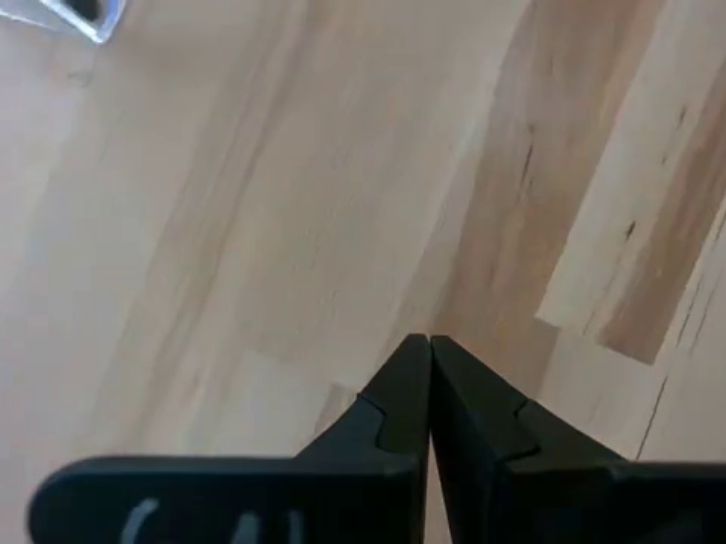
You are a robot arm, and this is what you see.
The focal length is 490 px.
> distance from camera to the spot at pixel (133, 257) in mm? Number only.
177
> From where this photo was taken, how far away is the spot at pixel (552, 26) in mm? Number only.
165
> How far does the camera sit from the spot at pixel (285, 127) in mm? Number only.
173
